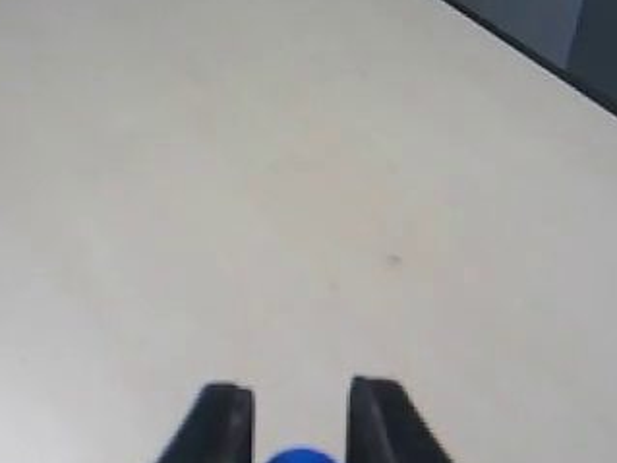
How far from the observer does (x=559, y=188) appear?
508mm

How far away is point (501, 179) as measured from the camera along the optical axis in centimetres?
51.0

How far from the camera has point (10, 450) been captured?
351 mm

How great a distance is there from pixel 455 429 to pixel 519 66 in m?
0.31

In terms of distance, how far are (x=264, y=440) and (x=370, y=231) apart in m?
0.14

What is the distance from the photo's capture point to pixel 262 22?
24.83 inches

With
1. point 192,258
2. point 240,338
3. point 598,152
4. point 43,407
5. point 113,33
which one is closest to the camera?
point 43,407

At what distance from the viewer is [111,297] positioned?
16.42 inches

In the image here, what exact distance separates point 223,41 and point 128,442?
0.32 metres

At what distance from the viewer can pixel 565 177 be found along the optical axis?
20.33 inches

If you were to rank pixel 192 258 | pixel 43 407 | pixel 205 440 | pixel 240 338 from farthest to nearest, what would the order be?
pixel 192 258 → pixel 240 338 → pixel 43 407 → pixel 205 440

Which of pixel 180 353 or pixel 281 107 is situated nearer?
pixel 180 353

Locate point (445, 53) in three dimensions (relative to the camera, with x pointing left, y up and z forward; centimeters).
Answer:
(-8.9, 11.6, 61.7)

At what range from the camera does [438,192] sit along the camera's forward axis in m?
0.50

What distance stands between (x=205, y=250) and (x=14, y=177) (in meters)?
0.11

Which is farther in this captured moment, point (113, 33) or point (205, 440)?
point (113, 33)

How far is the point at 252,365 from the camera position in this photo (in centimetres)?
39.3

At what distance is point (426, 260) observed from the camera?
0.45 m

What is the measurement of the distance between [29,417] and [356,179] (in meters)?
0.21

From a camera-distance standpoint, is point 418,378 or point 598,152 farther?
point 598,152

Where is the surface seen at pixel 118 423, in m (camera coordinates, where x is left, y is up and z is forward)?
(0.072, -0.072, 0.364)

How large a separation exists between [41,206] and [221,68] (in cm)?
16.5

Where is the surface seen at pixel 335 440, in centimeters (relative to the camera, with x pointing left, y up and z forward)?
(-1.0, -7.9, 36.6)
